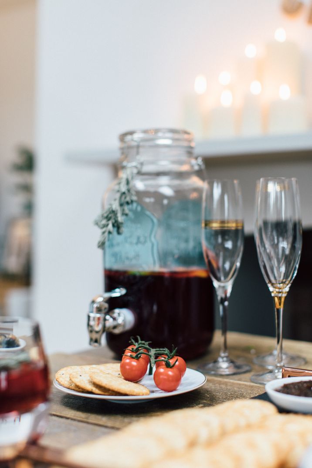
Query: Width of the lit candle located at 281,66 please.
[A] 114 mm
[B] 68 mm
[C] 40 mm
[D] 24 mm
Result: B
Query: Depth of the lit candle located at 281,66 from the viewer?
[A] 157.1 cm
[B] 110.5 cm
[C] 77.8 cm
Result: A
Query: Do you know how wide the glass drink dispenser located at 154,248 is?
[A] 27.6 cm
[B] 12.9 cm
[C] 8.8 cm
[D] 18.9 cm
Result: B
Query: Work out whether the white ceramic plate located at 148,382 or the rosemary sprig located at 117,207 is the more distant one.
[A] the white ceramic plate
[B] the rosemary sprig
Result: B
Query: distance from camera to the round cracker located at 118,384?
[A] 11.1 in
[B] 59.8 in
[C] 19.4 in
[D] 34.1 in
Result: D
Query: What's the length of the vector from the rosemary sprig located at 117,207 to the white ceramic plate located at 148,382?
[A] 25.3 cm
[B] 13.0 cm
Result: A
